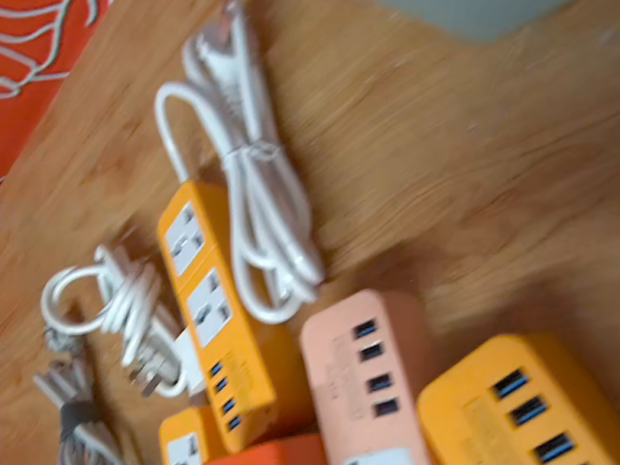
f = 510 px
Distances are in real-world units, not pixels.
Prompt: Tell me the distance between the spot at <329, 2> and the spot at <202, 399>.
Response: 23.2 cm

Prompt: Is it the case that the spot at <329, 2> lies farther from the camera than the spot at <178, 105>?
Response: no

Prompt: Guess how far the spot at <446, 40> is from the lens.
Response: 25.1 cm

Prompt: depth of the spot at <608, 3>
Response: 20.8 cm

